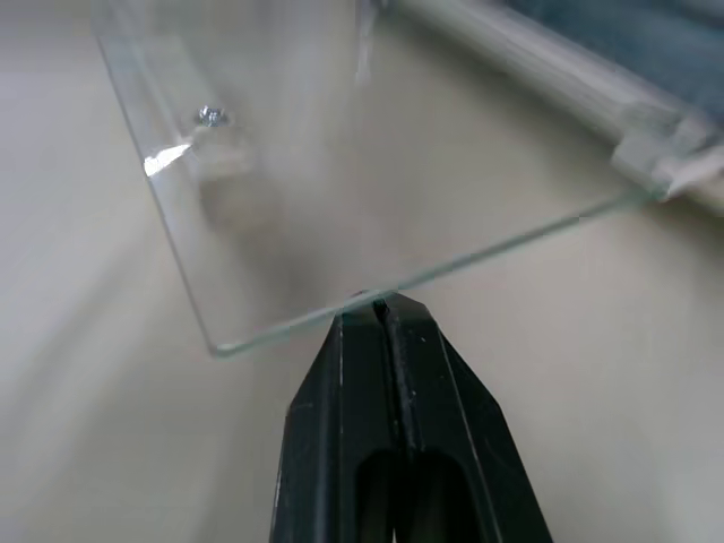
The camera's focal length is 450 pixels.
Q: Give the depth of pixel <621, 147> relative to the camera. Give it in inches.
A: 6
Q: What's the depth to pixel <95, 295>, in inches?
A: 5
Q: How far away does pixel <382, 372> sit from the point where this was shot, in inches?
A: 3
